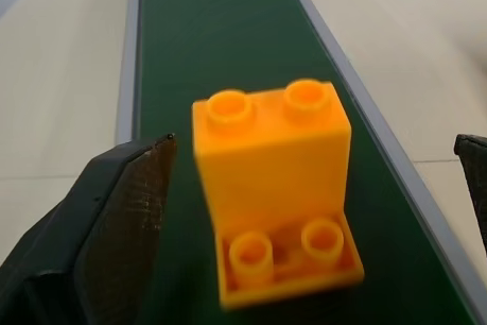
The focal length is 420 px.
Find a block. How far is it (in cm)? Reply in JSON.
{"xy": [274, 185], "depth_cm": 9.7}
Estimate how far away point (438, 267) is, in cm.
10.5
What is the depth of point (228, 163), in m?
0.09
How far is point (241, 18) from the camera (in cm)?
20.2
